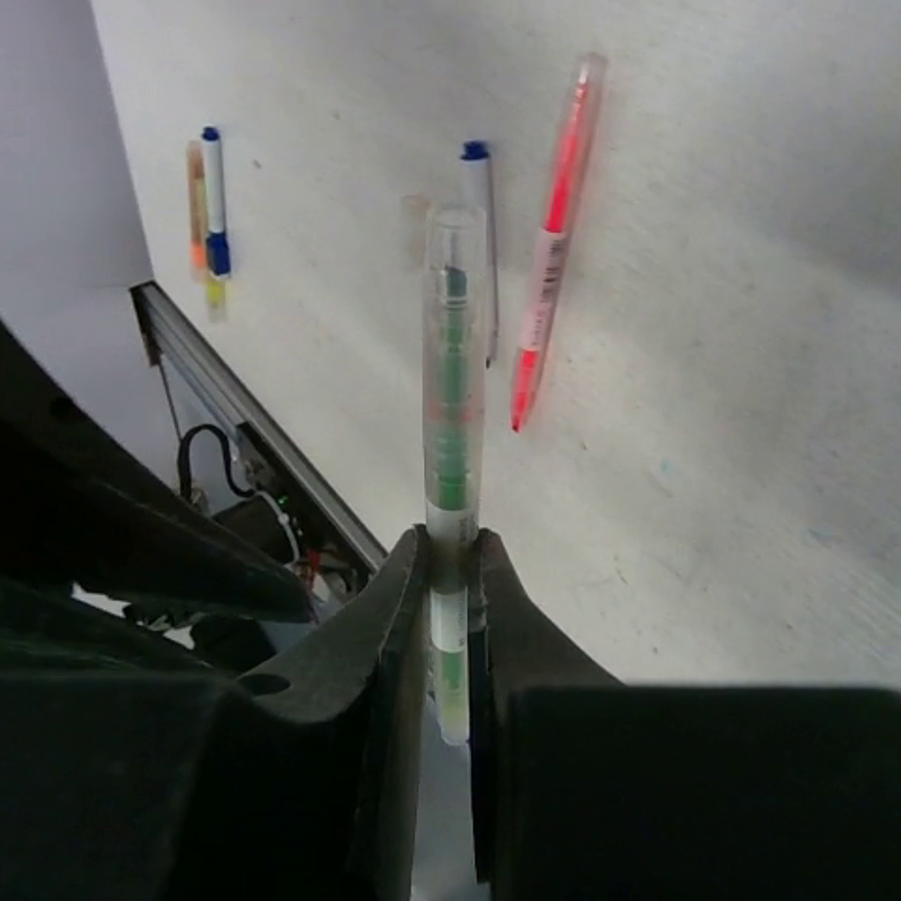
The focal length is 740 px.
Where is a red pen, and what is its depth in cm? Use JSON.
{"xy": [588, 89], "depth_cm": 21.6}
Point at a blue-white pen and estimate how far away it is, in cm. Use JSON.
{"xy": [213, 154], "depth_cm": 44.8}
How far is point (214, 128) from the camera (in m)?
0.441
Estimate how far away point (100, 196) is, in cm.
65.9
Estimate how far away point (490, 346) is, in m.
0.301
